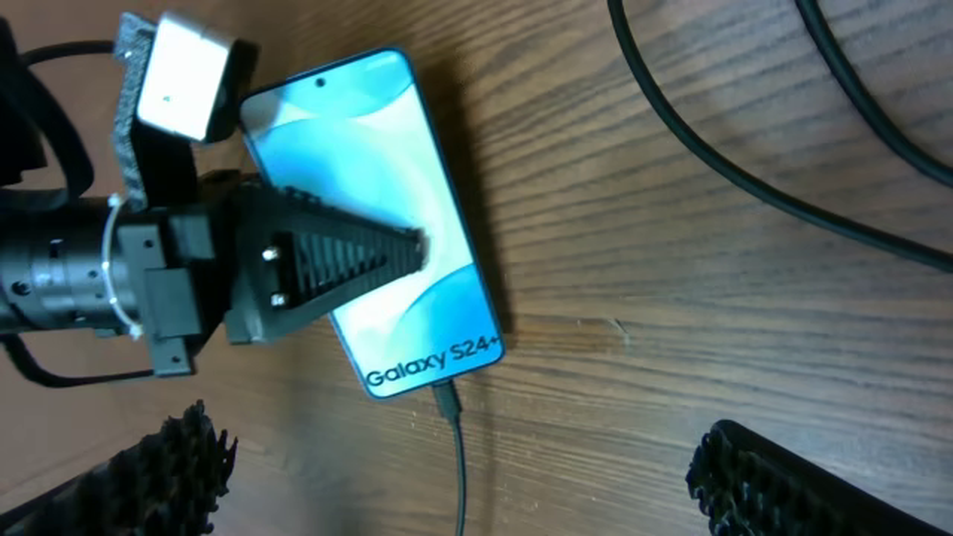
1. The phone is to the right of the end effector, true?
no
2. Suppose you drive the end effector forward by 200 millimetres. Would you still come up short of the phone?
no
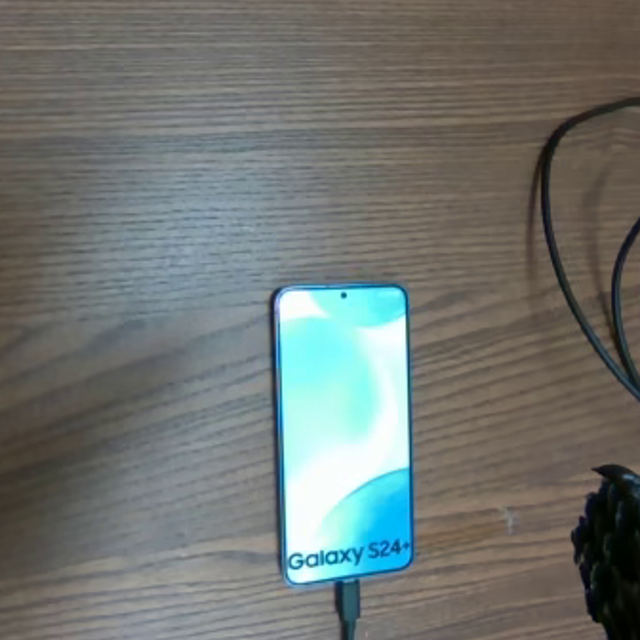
3. The phone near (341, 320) is to the right of the end effector, true?
yes
4. Suppose you drive the end effector forward by 100 millimetres. Would you still come up short of the phone?
yes
